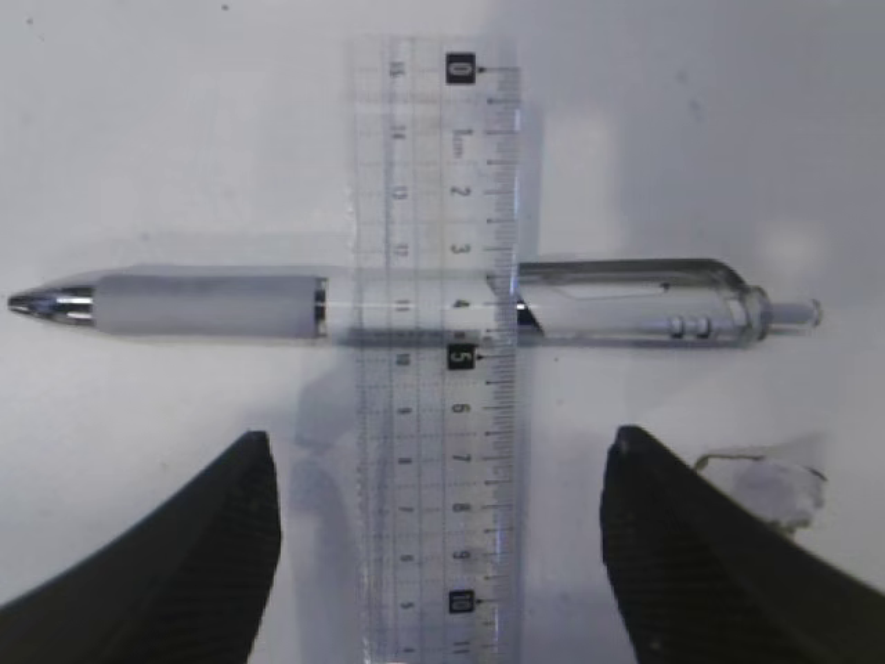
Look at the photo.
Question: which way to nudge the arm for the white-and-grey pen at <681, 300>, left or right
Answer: It's right for the white-and-grey pen at <681, 300>.

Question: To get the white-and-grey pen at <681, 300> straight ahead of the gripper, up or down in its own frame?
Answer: Shift up.

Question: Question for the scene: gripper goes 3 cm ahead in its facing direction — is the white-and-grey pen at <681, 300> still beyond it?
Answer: no

